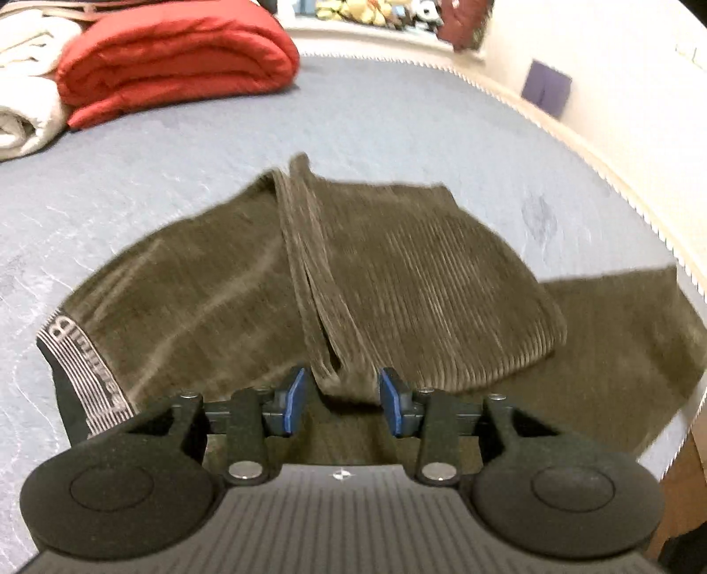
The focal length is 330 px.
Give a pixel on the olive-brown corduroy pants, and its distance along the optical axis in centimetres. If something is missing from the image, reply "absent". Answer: (398, 283), 25.0 centimetres
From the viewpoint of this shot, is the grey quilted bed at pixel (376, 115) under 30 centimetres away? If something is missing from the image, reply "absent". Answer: no
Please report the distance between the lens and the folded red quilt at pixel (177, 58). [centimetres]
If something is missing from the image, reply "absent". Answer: The camera is 49.8 centimetres from the folded red quilt at pixel (177, 58).
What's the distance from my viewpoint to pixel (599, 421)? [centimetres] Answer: The camera is 24.3 centimetres from pixel (599, 421).
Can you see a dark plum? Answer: no
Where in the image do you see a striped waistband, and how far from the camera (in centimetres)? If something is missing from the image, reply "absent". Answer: (84, 375), 19.1 centimetres
